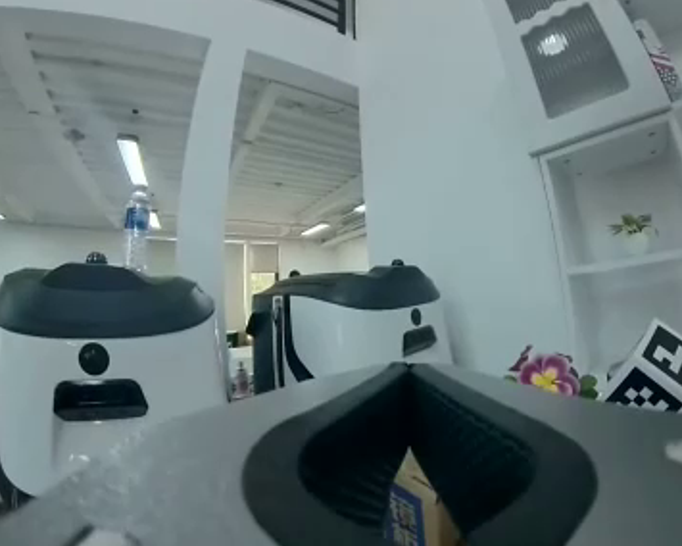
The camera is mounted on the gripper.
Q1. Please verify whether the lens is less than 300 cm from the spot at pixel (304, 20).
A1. Yes

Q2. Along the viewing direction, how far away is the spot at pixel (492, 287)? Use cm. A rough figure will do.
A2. 92 cm

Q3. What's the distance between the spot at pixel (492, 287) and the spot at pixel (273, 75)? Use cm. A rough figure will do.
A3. 173 cm

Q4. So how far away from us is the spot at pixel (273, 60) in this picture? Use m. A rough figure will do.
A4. 1.44 m

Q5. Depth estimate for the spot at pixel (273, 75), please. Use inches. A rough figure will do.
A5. 62 in

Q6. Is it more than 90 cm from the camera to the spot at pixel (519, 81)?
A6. No

